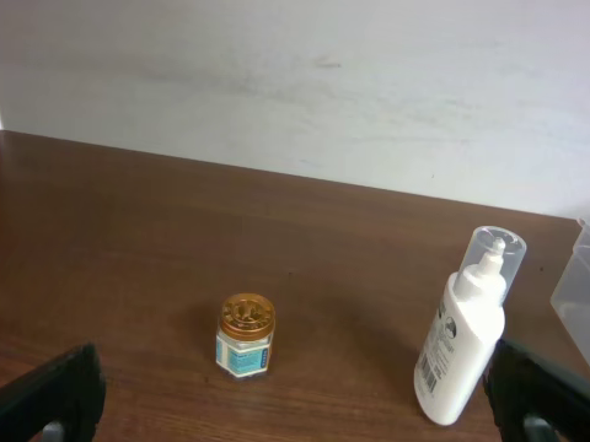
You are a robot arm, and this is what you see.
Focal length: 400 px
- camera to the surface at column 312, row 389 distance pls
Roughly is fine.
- 29cm.
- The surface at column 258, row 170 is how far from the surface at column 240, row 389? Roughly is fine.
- 42cm.
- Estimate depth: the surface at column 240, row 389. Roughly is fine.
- 28cm.
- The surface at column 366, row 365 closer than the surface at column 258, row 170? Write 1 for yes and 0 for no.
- 1
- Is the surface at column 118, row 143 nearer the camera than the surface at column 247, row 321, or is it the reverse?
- The surface at column 247, row 321.
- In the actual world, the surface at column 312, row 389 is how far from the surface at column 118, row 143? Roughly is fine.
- 55cm.
